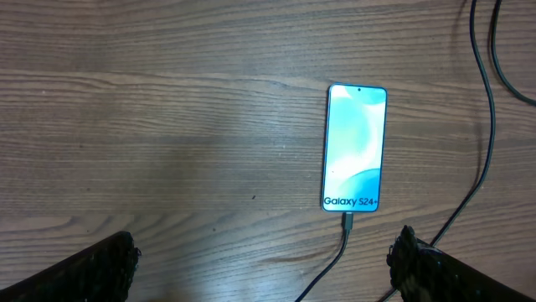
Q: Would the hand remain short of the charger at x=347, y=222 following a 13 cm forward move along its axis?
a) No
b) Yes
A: b)
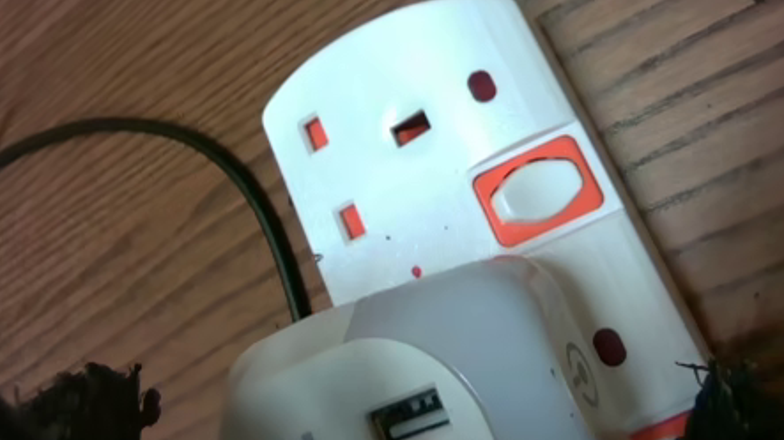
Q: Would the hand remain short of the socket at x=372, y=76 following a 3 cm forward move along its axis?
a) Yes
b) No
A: a)
